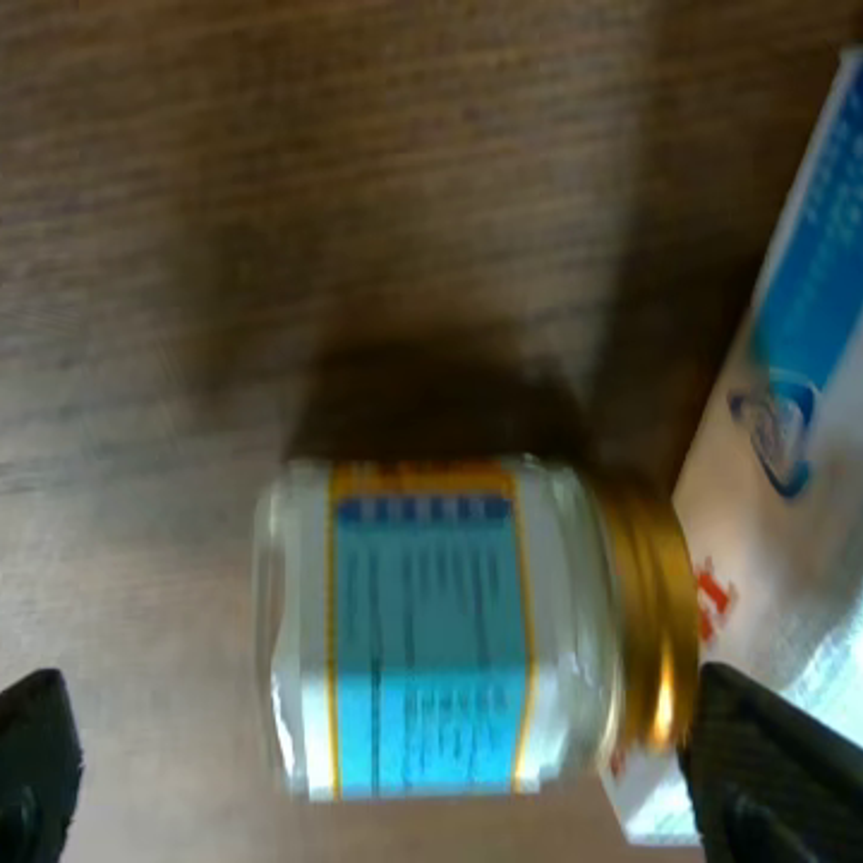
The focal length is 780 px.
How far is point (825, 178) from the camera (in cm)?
8.7
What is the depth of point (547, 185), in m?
0.093
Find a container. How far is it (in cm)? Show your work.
Pixel: (478, 643)
Opposite edges: (472, 463), (481, 792)
Size in the image = √((481 − 472)² + (792 − 463)²) = 329 px
Actual size ≈ 3.9 cm
Depth = focal length × actual size / size in the image = 780 × 3.9 / 329 = 9.2 cm
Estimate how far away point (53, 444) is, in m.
0.109
